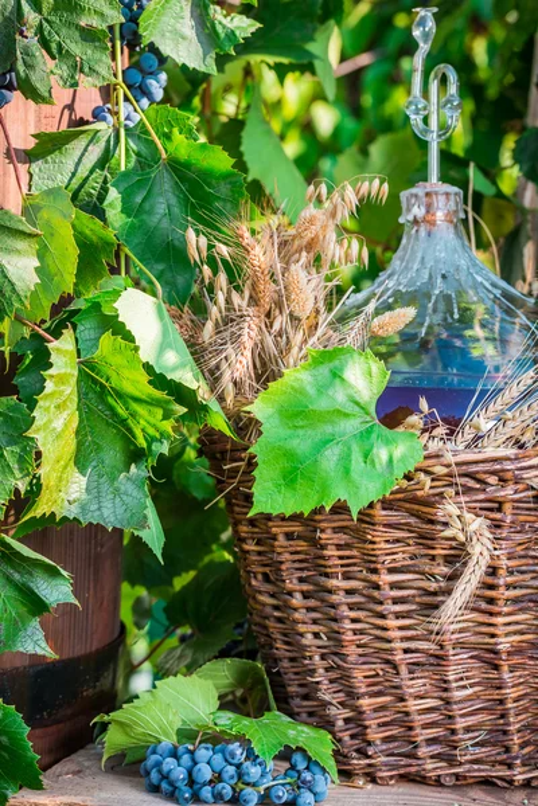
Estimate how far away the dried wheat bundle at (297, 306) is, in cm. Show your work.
Edges: (205, 377), (415, 309)
Actual span ≈ 17.6 cm
Span in the image = √((415 − 205)² + (377 − 309)²) = 221 px
Focal length ≈ 2640 px
Depth = focal length × actual span ÷ span in the image = 2640 × 17.6 ÷ 221 = 210.2 cm
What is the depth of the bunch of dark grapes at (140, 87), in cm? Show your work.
Edges: (93, 121), (159, 57)
Actual span ≈ 7.5 cm
Span in the image = √((159 − 93)² + (121 − 57)²) = 92 px
Depth = focal length × actual span ÷ span in the image = 2640 × 7.5 ÷ 92 = 215.2 cm
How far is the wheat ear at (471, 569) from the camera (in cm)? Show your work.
Edges: (452, 500), (440, 634)
Actual span ≈ 10.3 cm
Span in the image = √((452 − 440)² + (634 − 500)²) = 135 px
Depth = focal length × actual span ÷ span in the image = 2640 × 10.3 ÷ 135 = 201.4 cm
